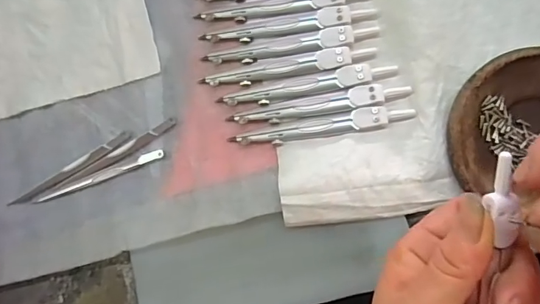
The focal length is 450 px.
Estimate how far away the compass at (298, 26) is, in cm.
32.9
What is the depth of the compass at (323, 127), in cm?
31.5
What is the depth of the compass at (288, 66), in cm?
32.6
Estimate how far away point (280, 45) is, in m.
0.325
